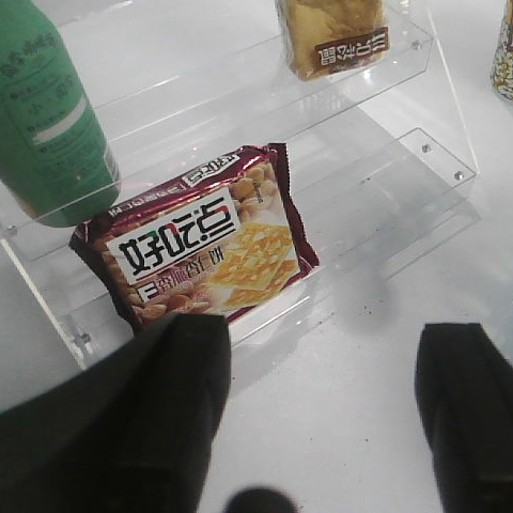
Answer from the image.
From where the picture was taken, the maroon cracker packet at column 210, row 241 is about 34.4 centimeters away.
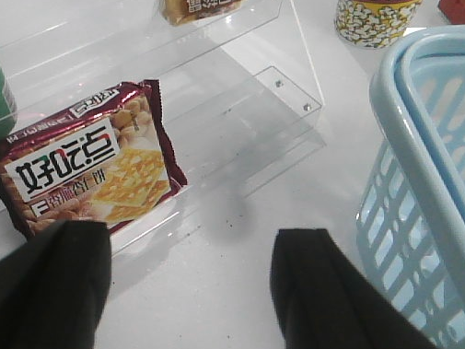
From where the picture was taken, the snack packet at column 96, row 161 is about 34.6 centimeters away.
